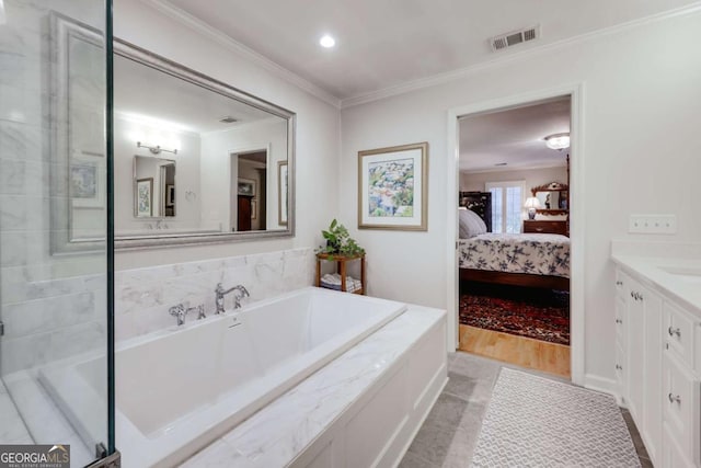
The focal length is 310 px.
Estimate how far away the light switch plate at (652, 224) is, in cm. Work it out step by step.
Opposite edges: (628, 224), (676, 224)
True size ~ 29.4 cm
Size in the image = 676 - 628 = 48 px
Depth = focal length * true size / size in the image = 310 * 29.4 / 48 = 189.9 cm
